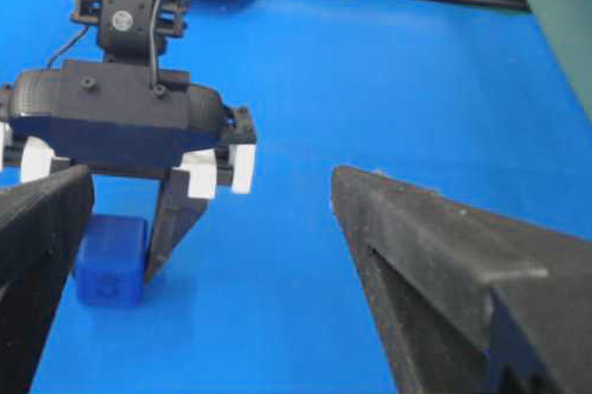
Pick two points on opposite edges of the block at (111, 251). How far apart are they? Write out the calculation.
Actual size ~ 5.5 cm
Edges: (107, 306), (115, 215)
Size in the image = sqrt((115 - 107)**2 + (306 - 215)**2) = 91 px
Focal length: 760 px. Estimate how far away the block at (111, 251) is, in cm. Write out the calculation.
Distance = focal length * actual size / size in the image = 760 * 5.5 / 91 = 45.9 cm
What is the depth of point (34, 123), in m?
0.34
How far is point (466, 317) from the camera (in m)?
0.09
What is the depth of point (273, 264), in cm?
50.2
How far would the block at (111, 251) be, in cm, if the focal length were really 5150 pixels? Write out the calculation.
Distance = focal length * actual size / size in the image = 5150 * 5.5 / 91 = 311.3 cm
